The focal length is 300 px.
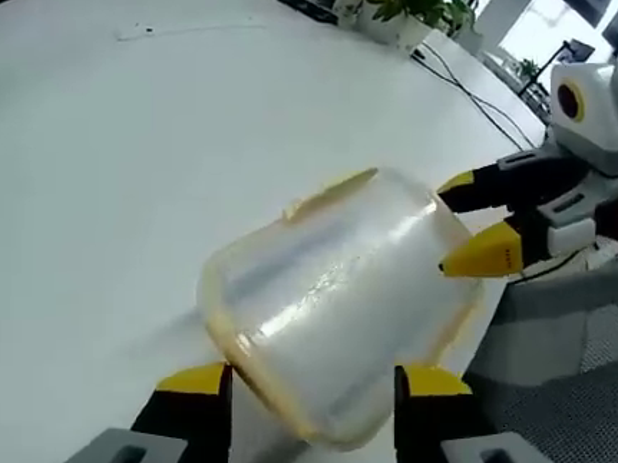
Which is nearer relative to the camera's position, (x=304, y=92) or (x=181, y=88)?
(x=181, y=88)

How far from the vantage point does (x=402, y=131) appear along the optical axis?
40.3 cm

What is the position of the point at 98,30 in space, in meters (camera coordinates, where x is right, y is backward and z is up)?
(-0.329, -0.304, 0.308)

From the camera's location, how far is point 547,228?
4.99 inches

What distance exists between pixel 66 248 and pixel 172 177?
10.2 centimetres

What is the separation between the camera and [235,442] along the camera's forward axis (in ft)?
0.463

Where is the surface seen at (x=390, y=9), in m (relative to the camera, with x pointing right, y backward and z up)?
(0.191, -0.558, 0.527)

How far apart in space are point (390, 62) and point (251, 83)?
0.408 meters

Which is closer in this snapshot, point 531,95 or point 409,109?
point 409,109

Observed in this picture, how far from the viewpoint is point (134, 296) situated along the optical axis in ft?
0.543

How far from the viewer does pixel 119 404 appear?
0.127 meters

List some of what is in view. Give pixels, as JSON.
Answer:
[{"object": "round white table", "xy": [48, 159]}]

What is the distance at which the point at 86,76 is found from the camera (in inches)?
9.70

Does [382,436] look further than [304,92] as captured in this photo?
No

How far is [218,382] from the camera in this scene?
3.63 inches

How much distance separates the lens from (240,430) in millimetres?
146

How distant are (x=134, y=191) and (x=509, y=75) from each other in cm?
345.0

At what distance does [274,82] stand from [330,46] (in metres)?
0.239
